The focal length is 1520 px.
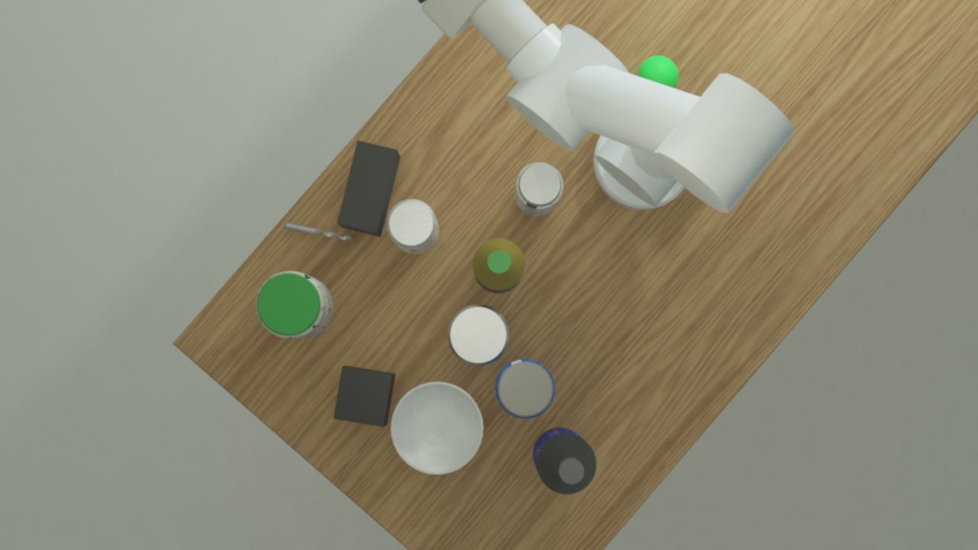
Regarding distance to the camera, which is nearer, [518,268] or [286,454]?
[518,268]

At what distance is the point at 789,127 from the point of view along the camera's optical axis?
1.66 meters

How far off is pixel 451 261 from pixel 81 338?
3.058ft

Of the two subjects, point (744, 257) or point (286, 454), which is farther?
point (286, 454)

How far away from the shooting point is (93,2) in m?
2.79

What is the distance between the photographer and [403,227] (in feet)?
6.64

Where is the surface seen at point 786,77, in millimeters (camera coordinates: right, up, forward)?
(421, 279, 2157)

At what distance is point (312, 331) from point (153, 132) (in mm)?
902

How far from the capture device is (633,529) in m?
2.74

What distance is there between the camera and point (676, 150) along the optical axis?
165.2cm

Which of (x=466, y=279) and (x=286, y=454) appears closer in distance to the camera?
(x=466, y=279)

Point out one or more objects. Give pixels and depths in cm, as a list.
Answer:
- bowl [437,428]: 212.8 cm

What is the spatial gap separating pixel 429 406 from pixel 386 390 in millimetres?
89

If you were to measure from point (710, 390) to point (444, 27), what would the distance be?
645 millimetres

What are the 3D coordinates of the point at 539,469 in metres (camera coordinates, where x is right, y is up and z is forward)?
(0.065, -0.247, 1.938)

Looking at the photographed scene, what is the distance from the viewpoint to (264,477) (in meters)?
2.75

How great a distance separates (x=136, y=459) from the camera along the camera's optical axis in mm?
2750

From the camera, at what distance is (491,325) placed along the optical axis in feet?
6.90
